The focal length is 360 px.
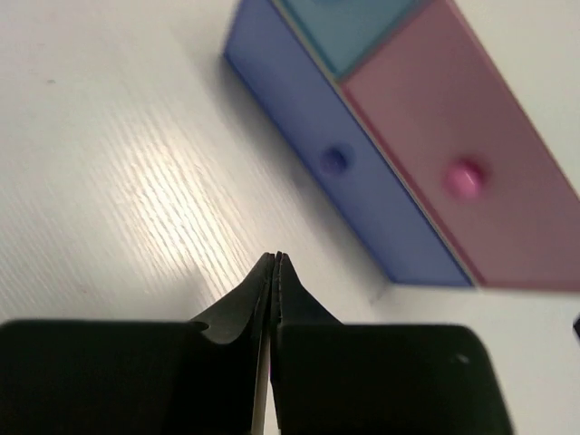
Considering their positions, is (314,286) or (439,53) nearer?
(439,53)

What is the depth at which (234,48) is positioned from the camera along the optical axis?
0.244 meters

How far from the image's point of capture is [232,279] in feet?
0.790

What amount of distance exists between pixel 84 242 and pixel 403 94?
194 millimetres

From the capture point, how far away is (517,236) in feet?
0.528

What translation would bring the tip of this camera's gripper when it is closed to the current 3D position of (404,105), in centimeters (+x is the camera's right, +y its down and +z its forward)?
(5.8, -7.0, 1.1)

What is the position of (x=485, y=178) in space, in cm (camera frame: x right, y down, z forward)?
(8.4, -1.9, 15.3)

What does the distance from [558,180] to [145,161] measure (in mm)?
219

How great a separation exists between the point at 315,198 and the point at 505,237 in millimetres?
138

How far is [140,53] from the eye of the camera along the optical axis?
23.8cm

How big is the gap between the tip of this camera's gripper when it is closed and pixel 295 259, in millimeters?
112

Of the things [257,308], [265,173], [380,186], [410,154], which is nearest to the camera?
[257,308]

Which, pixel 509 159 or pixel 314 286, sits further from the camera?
pixel 314 286

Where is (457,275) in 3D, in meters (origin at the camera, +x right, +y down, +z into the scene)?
(0.099, 0.031, 0.209)

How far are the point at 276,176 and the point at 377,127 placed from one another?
100 millimetres

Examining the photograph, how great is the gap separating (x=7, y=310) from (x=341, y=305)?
20.9cm

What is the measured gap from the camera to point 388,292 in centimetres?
28.8

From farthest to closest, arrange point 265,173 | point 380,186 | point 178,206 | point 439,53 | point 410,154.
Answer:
point 265,173 → point 178,206 → point 380,186 → point 410,154 → point 439,53

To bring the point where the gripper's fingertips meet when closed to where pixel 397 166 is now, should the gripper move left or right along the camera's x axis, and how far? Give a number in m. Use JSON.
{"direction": "right", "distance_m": 0.063}

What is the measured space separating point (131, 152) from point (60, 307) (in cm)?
10.2

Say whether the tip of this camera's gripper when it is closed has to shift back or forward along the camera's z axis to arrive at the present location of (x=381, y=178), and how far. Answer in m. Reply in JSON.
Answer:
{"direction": "forward", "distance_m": 0.056}

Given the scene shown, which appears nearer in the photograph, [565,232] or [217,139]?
[565,232]

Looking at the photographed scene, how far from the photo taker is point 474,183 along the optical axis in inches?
6.21

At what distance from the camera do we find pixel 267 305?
95 mm

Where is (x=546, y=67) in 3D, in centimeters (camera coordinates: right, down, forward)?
(30.5, -18.5, 41.8)

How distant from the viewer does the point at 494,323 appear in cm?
33.0

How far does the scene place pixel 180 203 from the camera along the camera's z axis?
0.235m
